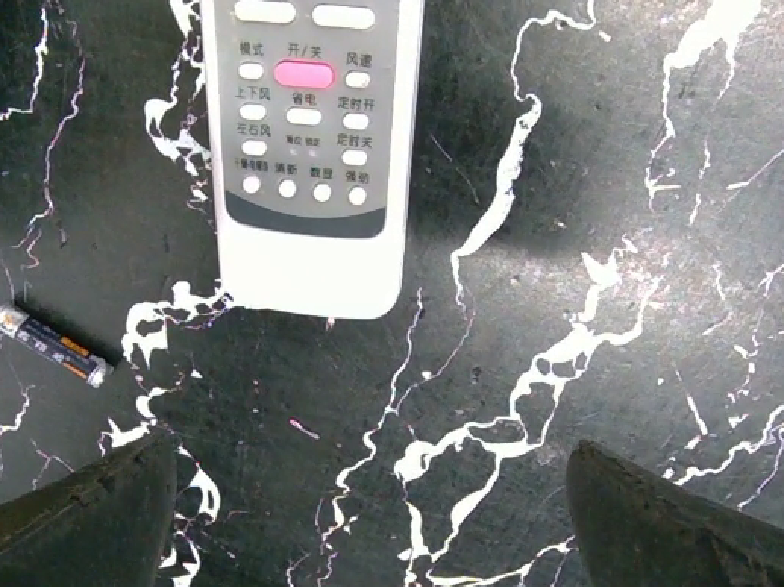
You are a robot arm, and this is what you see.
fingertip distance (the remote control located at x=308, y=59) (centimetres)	9.5
